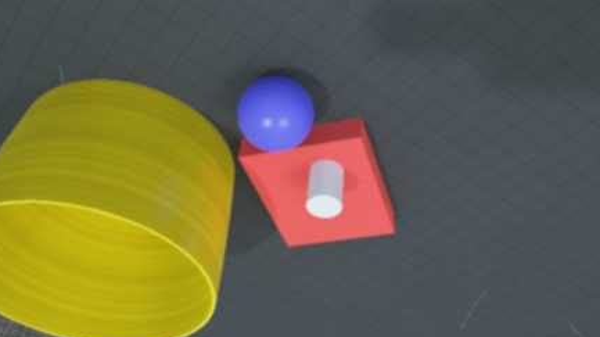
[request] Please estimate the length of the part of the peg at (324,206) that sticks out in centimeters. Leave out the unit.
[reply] 2.2
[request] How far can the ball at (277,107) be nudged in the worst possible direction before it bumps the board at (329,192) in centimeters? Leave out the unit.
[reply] 1.0
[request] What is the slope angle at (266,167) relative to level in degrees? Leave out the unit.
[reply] 0
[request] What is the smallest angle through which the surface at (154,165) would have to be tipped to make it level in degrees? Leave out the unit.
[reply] 88
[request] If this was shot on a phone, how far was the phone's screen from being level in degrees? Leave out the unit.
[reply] 48
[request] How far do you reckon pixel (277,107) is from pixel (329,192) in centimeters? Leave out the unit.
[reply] 5.0
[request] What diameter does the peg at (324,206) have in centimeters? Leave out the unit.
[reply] 1.6
